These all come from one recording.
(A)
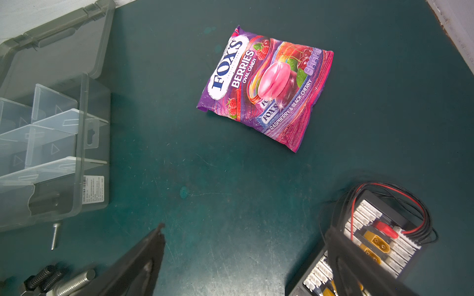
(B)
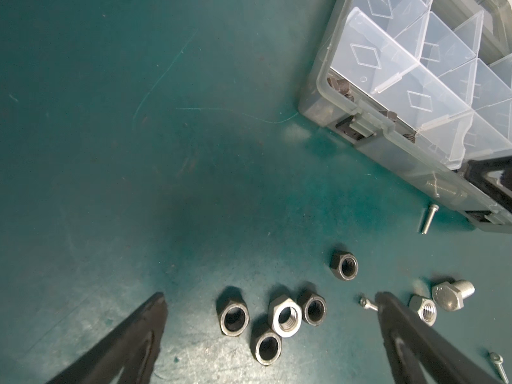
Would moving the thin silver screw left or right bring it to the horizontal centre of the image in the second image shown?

Left.

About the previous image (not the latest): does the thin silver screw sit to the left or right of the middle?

Left.

